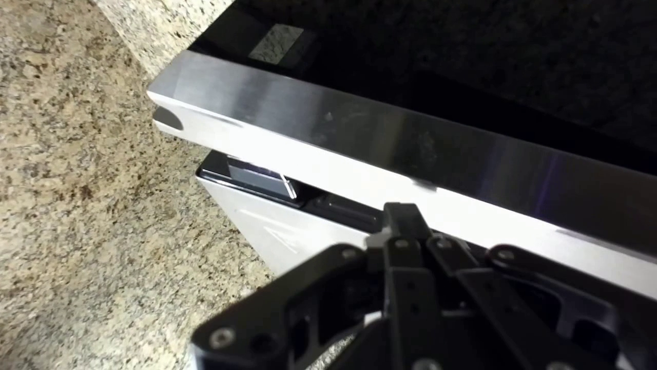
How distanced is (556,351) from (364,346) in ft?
0.126

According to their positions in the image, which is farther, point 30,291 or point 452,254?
point 30,291

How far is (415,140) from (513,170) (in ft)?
0.144

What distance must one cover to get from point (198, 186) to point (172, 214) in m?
0.074

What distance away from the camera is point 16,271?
0.617 m

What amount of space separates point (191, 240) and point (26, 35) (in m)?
0.399

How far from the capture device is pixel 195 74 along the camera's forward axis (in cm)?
21.6

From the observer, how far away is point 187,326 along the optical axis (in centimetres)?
59.2

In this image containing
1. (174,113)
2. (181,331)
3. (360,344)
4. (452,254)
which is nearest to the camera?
(360,344)

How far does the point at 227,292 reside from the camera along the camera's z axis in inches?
24.15

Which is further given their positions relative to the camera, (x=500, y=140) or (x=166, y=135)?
(x=166, y=135)

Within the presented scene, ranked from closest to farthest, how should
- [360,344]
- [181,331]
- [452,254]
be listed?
1. [360,344]
2. [452,254]
3. [181,331]

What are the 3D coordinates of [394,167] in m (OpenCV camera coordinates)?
(0.029, -0.008, 0.172)

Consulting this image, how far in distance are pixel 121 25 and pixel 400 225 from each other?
700 mm

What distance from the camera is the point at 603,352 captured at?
97 millimetres

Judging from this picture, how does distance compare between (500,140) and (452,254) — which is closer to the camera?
(452,254)

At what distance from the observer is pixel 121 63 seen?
0.691 m

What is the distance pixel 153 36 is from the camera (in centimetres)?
63.7

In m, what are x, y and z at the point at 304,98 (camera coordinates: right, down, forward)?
(-0.014, -0.046, 0.198)

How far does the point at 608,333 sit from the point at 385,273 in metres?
0.058

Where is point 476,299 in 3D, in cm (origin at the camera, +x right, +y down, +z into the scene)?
(3.6, 2.8, 9.3)

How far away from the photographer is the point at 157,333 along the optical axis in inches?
23.42

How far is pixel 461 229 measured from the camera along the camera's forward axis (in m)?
0.183
